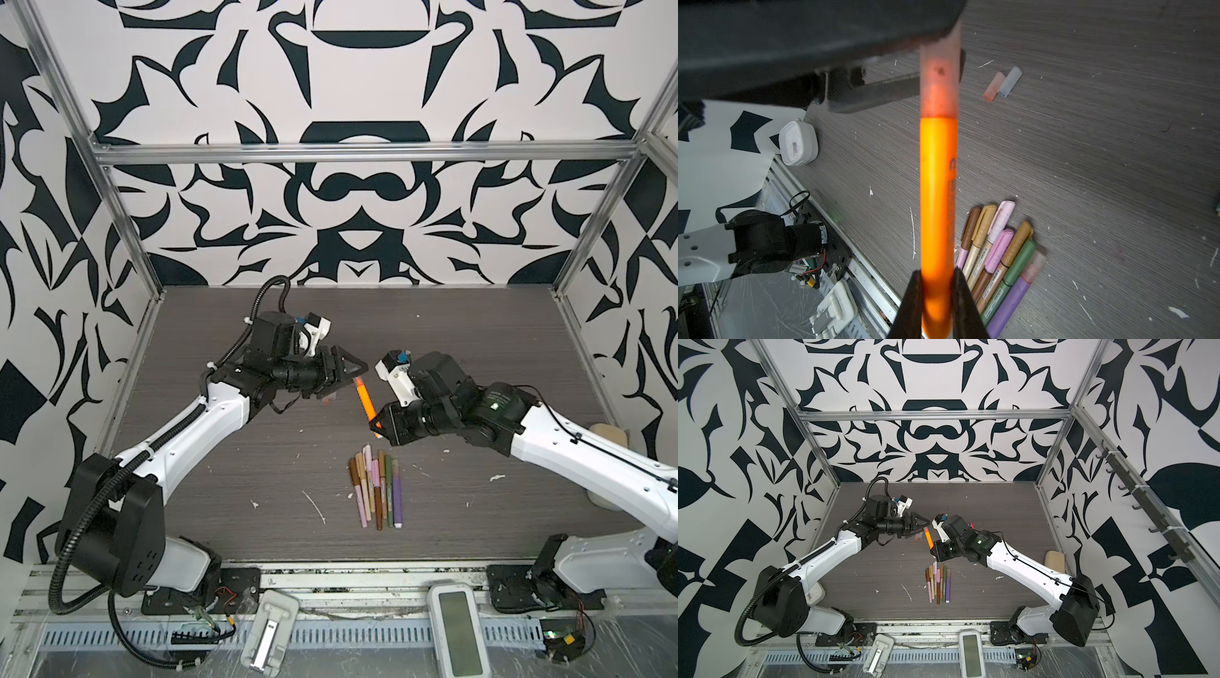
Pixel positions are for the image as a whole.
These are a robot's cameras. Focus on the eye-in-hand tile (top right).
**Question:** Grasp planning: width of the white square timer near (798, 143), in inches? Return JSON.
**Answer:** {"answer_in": 3.9}

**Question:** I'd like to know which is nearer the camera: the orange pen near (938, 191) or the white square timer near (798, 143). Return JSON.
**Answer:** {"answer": "orange pen"}

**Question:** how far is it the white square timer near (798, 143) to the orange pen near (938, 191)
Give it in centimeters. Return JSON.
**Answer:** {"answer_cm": 49.7}

